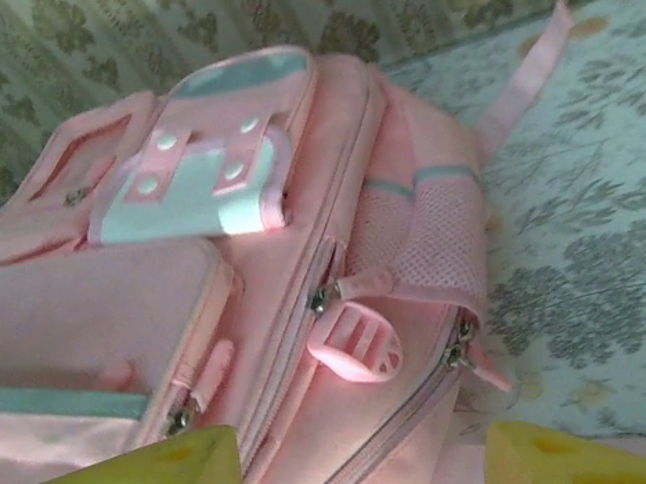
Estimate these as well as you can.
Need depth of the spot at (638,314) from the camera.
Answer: 0.271 m
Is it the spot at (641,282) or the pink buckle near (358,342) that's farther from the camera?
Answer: The spot at (641,282)
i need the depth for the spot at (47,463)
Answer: 0.216 m
